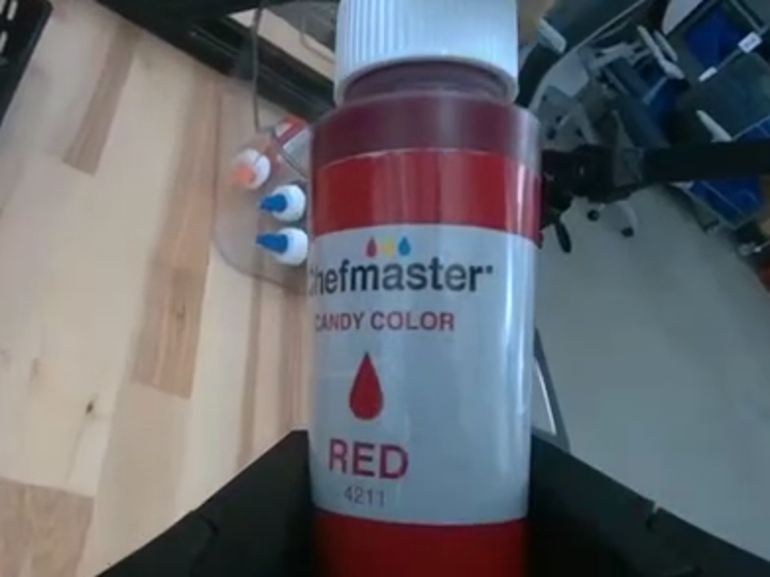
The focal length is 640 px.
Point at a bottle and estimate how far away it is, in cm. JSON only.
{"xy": [428, 205], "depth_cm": 8.1}
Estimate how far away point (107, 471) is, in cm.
33.4
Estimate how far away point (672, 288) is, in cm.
396.0
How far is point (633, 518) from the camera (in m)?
0.072
